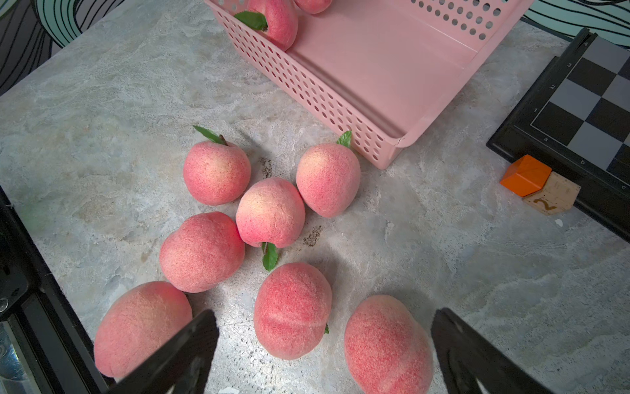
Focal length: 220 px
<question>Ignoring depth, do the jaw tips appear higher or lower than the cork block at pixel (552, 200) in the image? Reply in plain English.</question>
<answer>The jaw tips are lower in the image.</answer>
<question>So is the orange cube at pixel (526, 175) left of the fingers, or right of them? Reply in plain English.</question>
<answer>From the hand's current position, the orange cube at pixel (526, 175) is to the right.</answer>
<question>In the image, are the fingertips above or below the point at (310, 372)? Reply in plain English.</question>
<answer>The fingertips appear above the point at (310, 372) in the image.</answer>
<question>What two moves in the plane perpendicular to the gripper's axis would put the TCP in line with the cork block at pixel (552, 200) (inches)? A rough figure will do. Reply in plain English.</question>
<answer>The alignment correction needed for the cork block at pixel (552, 200) in the gripper frame is 10 in to the right and 1 in down.</answer>
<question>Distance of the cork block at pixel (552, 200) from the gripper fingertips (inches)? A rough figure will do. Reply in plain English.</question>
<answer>The cork block at pixel (552, 200) is located 12 in from the end effector's fingertips.</answer>
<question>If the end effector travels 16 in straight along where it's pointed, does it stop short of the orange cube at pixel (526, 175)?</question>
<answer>no</answer>
